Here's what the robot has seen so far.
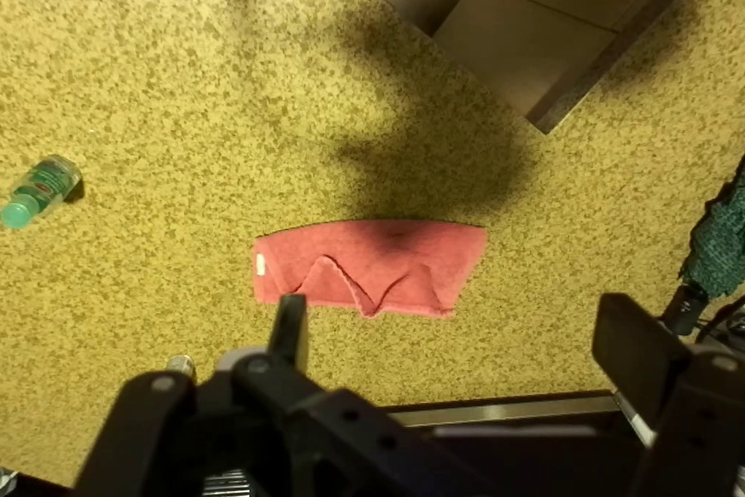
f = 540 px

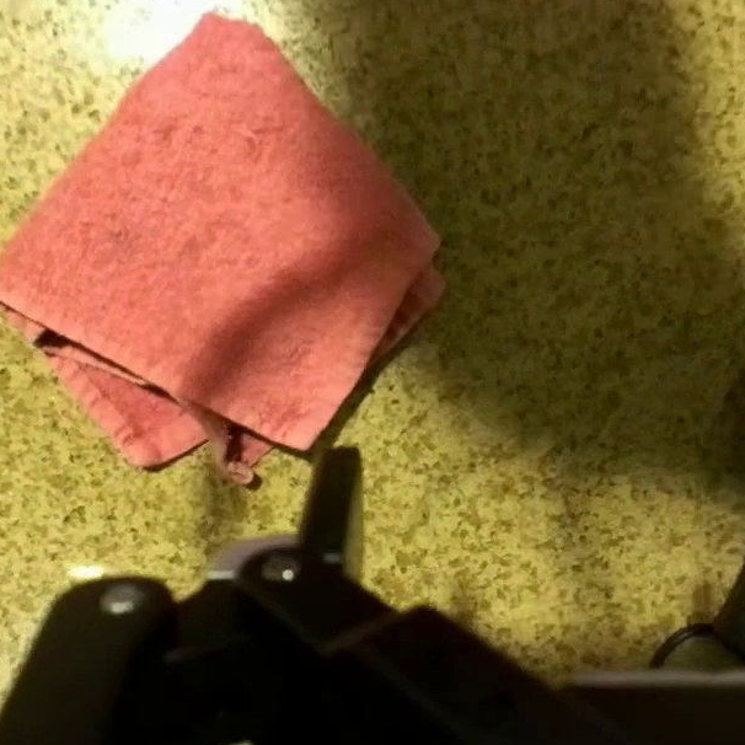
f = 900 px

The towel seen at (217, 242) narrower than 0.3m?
yes
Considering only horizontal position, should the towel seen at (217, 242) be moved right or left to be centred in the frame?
right
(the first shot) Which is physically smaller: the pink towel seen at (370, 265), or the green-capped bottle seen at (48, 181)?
the green-capped bottle
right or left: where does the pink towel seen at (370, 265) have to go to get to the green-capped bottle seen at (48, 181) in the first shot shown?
left
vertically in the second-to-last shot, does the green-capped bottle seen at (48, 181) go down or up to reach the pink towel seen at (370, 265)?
down
